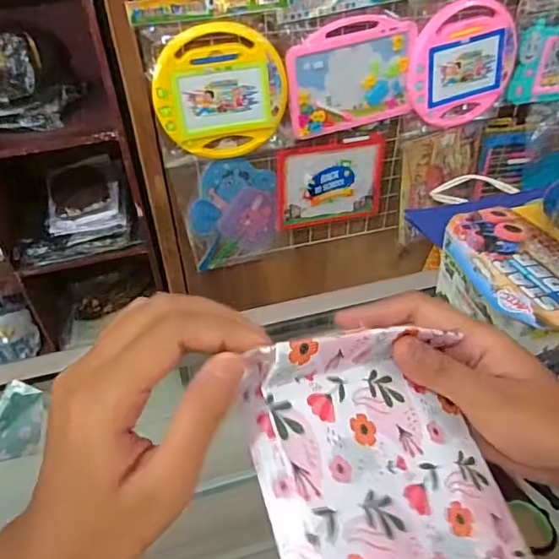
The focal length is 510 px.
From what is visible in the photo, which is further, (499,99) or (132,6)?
(499,99)

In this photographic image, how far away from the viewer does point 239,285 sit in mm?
1472

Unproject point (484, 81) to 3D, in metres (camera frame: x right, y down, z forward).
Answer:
(0.491, -0.475, 1.226)

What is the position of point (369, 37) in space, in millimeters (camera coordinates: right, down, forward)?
(194, -522, 1102)

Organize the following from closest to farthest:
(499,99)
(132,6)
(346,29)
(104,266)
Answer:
(132,6), (346,29), (499,99), (104,266)

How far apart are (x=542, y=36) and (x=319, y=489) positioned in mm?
1338

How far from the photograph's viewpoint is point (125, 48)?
3.310 feet

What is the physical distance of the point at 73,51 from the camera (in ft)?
4.153

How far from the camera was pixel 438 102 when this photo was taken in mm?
1226

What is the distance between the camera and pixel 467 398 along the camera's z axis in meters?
0.230

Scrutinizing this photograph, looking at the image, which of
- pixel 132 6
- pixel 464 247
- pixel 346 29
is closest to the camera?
pixel 464 247

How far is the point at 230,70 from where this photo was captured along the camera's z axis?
3.488 ft

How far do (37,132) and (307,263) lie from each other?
778mm

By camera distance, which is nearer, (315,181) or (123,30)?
(123,30)

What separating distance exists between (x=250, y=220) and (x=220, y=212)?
0.083m

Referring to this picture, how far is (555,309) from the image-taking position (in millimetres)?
350

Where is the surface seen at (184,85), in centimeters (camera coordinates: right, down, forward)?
(-19.8, -40.4, 106.6)

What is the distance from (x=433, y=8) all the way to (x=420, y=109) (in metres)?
0.215

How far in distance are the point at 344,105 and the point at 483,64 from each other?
1.115 feet

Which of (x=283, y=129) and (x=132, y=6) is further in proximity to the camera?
(x=283, y=129)

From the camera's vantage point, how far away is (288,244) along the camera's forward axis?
1.440 m

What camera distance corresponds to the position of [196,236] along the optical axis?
52.60 inches

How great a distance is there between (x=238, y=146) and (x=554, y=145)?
88.9 centimetres
